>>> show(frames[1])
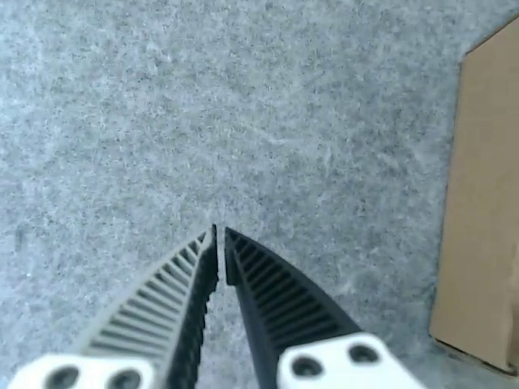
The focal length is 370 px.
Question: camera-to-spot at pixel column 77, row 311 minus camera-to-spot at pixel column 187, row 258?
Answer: 4.7 centimetres

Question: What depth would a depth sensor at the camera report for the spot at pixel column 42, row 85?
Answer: 17.0 centimetres

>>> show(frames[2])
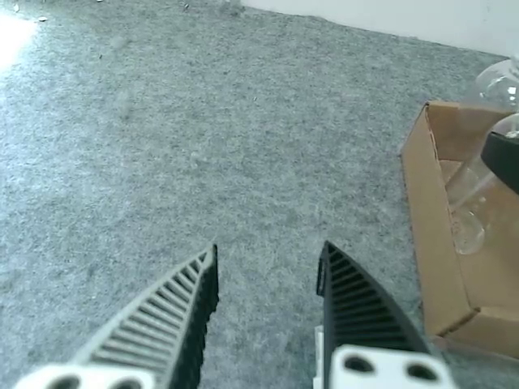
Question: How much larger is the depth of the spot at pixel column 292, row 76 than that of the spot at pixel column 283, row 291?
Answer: 10.7 centimetres

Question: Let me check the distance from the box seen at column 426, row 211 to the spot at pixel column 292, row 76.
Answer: 17.3 centimetres

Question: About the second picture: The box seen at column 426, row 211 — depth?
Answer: 23.4 centimetres

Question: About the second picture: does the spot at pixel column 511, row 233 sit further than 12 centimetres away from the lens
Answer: yes

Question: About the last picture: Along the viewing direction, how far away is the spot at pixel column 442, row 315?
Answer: 20.0 centimetres

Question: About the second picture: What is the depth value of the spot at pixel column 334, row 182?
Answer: 27.1 centimetres

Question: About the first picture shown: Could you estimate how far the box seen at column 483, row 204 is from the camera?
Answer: 15.8 centimetres

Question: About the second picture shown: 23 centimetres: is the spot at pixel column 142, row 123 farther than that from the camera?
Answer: yes

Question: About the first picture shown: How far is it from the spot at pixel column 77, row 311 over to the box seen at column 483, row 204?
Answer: 18.4 centimetres

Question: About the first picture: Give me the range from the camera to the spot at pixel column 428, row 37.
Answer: 18.1 centimetres

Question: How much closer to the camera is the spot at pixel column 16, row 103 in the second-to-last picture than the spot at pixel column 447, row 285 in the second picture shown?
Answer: 3.0 centimetres

